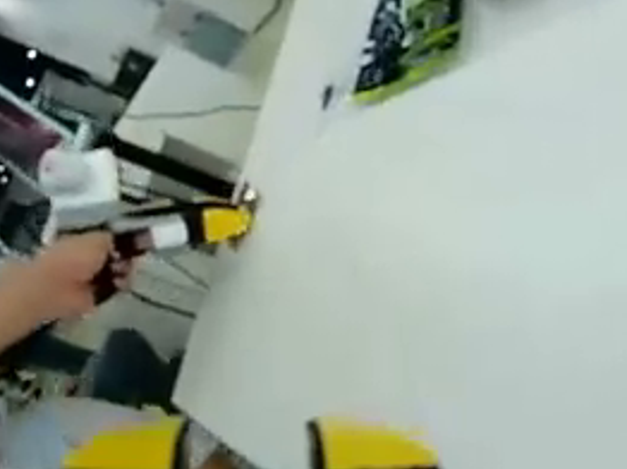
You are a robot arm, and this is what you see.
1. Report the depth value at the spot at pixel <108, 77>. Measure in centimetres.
About 444.9 cm from the camera.
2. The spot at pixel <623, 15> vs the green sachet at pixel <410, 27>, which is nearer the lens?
Going with the spot at pixel <623, 15>.
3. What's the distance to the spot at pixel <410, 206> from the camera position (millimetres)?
That's 290 mm.
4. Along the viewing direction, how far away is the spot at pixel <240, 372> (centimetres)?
I'd say 39.6 cm.
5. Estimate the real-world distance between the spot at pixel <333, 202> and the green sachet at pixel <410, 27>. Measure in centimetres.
The distance is about 14.2 cm.
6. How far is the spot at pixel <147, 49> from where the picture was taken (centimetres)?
That's 420.9 cm.
